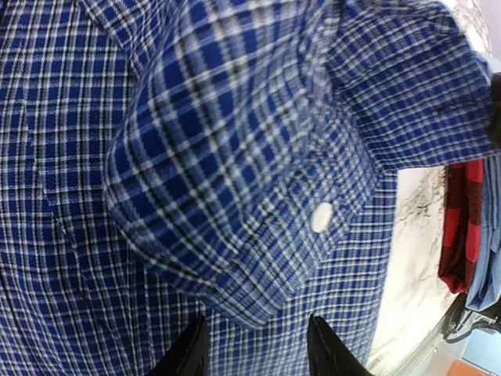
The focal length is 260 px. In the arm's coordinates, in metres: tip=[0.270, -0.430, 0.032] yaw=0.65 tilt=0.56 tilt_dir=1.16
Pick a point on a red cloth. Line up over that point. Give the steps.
Red cloth: at (462, 227)
Where the gripper would land: (252, 324)
Gap right in the picture ≈ 0.215 m
Gap up in the picture ≈ 0.001 m
Picture right, in the arm's axes = (cos(yaw), sin(yaw)) = (cos(0.65), sin(0.65)) = (0.796, 0.605)
Picture up, in the arm's axes = (-sin(yaw), cos(yaw)) = (-0.605, 0.796)
Move = gap right * picture right + gap up * picture up = 0.215 * (0.796, 0.605) + 0.001 * (-0.605, 0.796) = (0.171, 0.131) m
Target = tip + move = (0.270, -0.430) + (0.171, 0.131) = (0.441, -0.299) m
Distance to move = sqrt(0.171^2 + 0.131^2) = 0.215 m
Lined up to begin with (within 0.02 m)? 0.215 >= 0.02, so no
